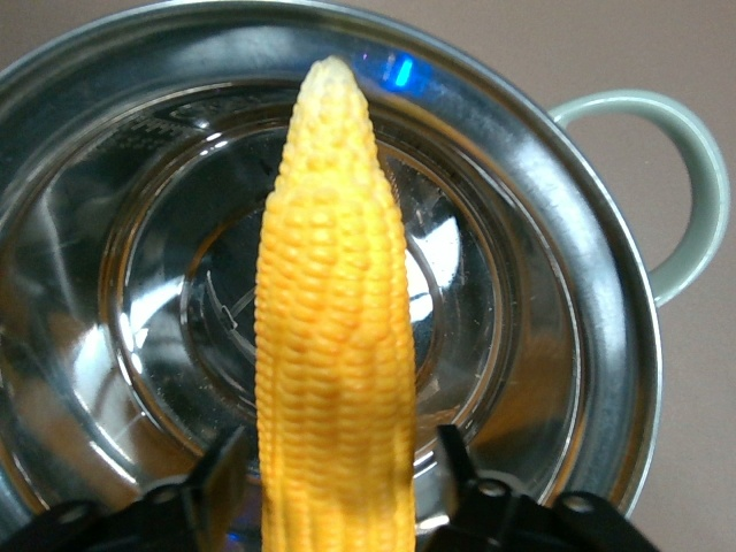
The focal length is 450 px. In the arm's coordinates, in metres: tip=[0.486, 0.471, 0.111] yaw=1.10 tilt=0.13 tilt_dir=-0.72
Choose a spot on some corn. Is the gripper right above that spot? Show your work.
Corn: at (334, 324)
Where the gripper would land: (341, 439)
Error right in the image ≈ 0.001 m
Error up in the image ≈ 0.055 m
Image right, in the arm's axes = (cos(yaw), sin(yaw)) = (cos(1.10), sin(1.10)) = (0.454, 0.891)
Image up, in the arm's axes = (-sin(yaw), cos(yaw)) = (-0.891, 0.454)
Move = error right × image right + error up × image up = 0.001 × (0.454, 0.891) + 0.055 × (-0.891, 0.454) = (-0.049, 0.026) m
Goal = tip + move = (0.486, 0.471) + (-0.049, 0.026) = (0.437, 0.497) m
Distance to move = √((-0.049)² + 0.026²) = 0.055 m
Lined up (within 0.02 m)? 0.055 ≥ 0.02, so no
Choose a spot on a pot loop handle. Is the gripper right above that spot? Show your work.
Pot loop handle: at (681, 125)
Where the gripper would land: (341, 439)
Error right in the image ≈ 0.103 m
Error up in the image ≈ 0.109 m
Image right, in the arm's axes = (cos(yaw), sin(yaw)) = (cos(1.10), sin(1.10)) = (0.454, 0.891)
Image up, in the arm's axes = (-sin(yaw), cos(yaw)) = (-0.891, 0.454)
Move = error right × image right + error up × image up = 0.103 × (0.454, 0.891) + 0.109 × (-0.891, 0.454) = (-0.050, 0.141) m
Goal = tip + move = (0.486, 0.471) + (-0.050, 0.141) = (0.436, 0.612) m
Distance to move = √((-0.050)² + 0.141²) = 0.150 m
Lined up (within 0.02 m)? 0.150 ≥ 0.02, so no
